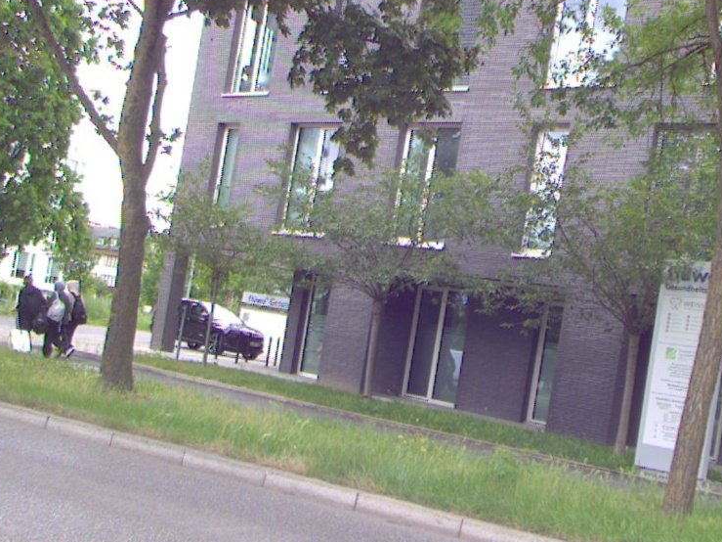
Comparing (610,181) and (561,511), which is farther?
(610,181)

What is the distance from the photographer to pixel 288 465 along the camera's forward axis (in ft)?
29.0

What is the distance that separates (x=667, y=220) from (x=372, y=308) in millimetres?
9431

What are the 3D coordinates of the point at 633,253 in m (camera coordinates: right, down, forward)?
(4.46, -0.27, 15.56)

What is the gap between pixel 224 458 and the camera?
8.98 meters

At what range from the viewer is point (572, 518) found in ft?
24.2

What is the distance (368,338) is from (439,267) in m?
5.09

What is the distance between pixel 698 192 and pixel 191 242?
1132 centimetres

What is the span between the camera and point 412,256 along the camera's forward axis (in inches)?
784

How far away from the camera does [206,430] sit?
10036 millimetres

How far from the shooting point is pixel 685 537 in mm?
7411

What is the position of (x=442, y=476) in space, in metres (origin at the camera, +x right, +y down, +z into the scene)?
(0.73, 1.79, 8.59)

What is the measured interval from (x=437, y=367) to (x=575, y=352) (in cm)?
475

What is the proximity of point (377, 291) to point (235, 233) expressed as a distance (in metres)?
4.17

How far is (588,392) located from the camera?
733 inches

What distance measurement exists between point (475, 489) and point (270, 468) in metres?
1.87

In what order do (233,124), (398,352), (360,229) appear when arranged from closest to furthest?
(360,229) → (398,352) → (233,124)

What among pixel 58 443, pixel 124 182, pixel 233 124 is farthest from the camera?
pixel 233 124

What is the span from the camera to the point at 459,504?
7834 mm

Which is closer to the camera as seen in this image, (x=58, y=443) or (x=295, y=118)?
(x=58, y=443)

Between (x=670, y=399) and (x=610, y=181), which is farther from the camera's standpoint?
(x=610, y=181)

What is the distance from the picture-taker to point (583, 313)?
16202 millimetres

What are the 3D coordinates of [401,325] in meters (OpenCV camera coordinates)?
(1.00, 1.29, 23.50)
